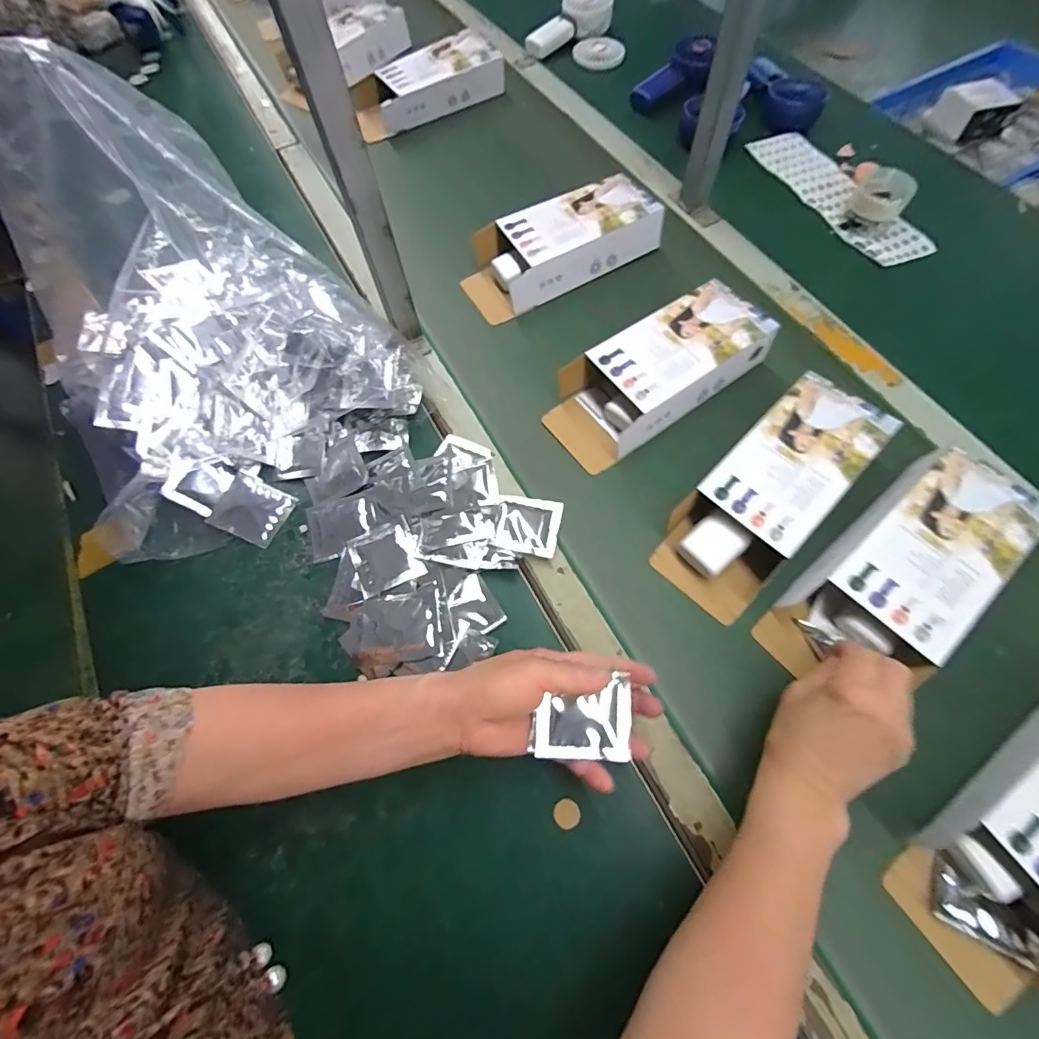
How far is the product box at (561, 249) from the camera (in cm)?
63.5
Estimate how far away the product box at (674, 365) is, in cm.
53.5
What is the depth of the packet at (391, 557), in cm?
47.4
